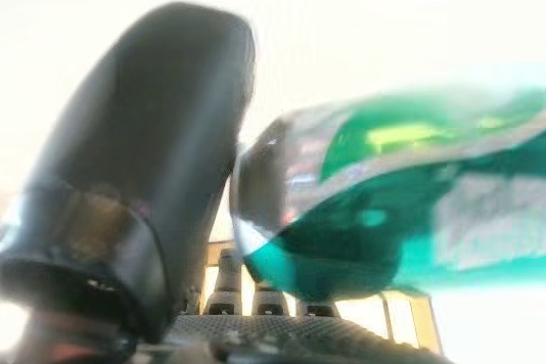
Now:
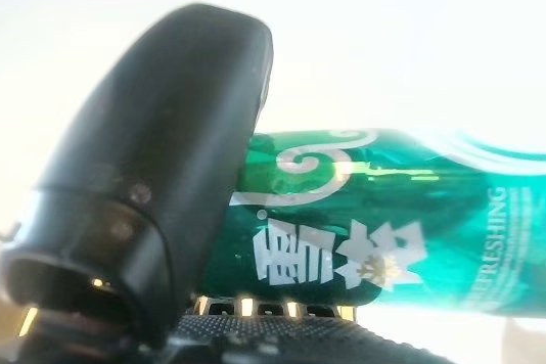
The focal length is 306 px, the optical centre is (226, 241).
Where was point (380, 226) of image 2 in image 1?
moved
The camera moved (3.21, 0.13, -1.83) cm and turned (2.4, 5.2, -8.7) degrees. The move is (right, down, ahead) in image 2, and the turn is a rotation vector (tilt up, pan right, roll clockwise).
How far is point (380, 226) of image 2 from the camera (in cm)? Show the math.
Match in image 1: it moved, so can't triangulate
Depth by eye: about 8.3 cm
